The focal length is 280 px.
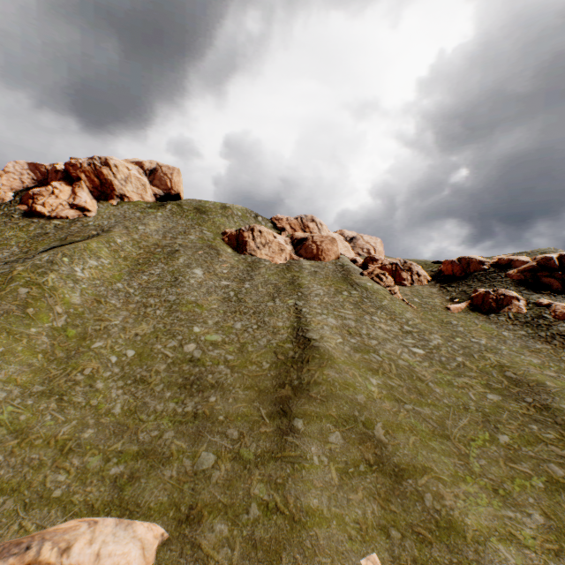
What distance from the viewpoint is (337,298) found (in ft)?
133

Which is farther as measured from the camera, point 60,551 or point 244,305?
point 244,305

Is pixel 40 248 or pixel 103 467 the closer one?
pixel 103 467

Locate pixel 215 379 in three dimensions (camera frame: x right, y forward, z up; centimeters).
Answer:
(-601, 2547, -872)

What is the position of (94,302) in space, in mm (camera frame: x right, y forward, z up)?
(-22371, 33688, -2369)

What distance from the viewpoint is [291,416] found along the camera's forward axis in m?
21.1

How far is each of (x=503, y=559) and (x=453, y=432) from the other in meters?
7.96

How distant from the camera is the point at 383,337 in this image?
1297 inches

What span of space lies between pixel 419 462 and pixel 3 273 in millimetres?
44563

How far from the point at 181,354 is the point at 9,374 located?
517 inches

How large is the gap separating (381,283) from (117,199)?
62.9 m

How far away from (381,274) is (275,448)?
121 ft

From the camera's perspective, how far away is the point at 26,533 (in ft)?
47.1

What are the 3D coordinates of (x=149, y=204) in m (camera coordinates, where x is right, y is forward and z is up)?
(-32.57, 69.25, 19.15)

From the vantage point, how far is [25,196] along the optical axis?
6019 cm

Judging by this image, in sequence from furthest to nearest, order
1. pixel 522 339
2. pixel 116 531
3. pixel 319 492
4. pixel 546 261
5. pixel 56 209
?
pixel 56 209, pixel 546 261, pixel 522 339, pixel 319 492, pixel 116 531

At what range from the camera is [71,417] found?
21078 mm

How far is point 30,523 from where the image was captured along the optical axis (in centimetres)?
1477

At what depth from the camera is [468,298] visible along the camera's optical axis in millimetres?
45219

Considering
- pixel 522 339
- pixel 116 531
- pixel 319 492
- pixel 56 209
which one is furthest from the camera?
pixel 56 209

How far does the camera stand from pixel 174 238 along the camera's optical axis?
56438 mm

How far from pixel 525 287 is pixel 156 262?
57.7m
